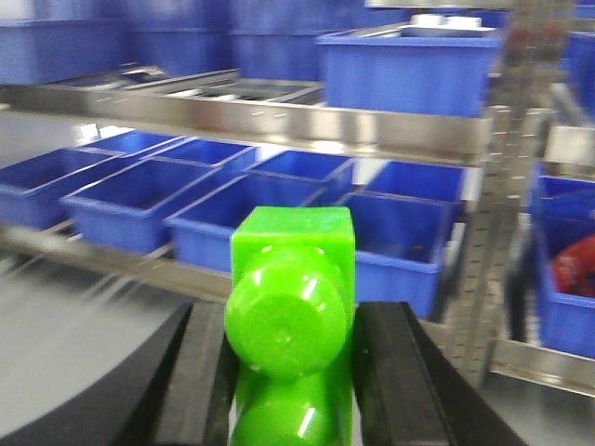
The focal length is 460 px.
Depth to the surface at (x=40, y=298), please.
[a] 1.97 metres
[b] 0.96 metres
a
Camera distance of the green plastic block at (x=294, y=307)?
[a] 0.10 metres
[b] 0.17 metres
a
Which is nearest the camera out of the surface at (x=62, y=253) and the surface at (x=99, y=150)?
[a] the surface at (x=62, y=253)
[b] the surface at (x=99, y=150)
a
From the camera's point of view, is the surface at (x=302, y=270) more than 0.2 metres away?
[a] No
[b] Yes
a
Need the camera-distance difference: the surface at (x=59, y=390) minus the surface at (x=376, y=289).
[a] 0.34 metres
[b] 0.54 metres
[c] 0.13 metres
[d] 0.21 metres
a
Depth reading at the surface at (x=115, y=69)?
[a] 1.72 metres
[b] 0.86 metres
a
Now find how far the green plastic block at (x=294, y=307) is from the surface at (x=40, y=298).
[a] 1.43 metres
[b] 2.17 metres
b
